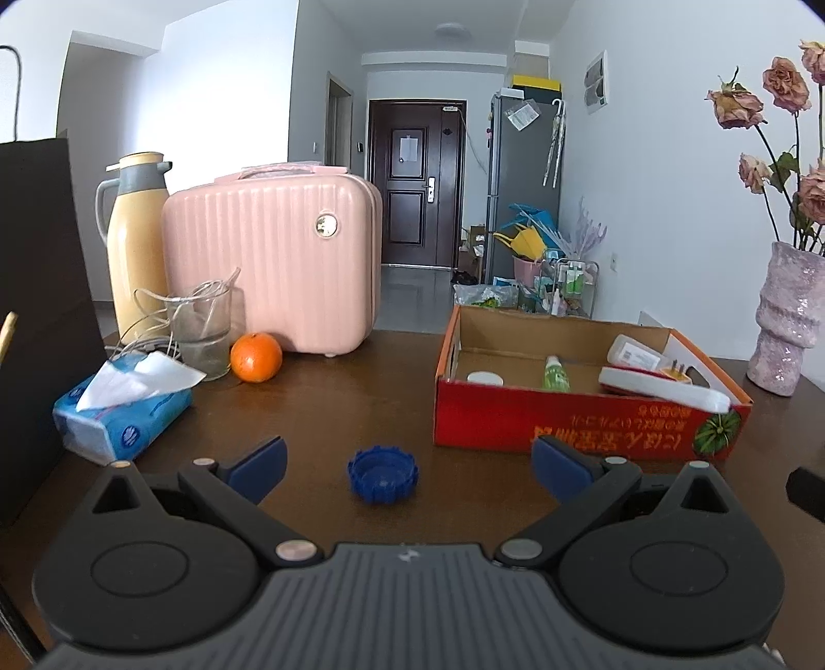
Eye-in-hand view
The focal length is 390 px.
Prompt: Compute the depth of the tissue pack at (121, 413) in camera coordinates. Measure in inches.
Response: About 10.4 in.

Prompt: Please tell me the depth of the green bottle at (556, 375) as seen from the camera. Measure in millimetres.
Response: About 401 mm.

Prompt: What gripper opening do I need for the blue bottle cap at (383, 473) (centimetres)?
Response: About 5.3 cm.

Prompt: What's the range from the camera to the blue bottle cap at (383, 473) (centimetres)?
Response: About 28.5 cm.

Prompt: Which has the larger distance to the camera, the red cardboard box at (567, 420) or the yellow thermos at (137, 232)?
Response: The yellow thermos.

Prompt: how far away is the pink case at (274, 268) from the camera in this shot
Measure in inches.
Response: About 17.4 in.

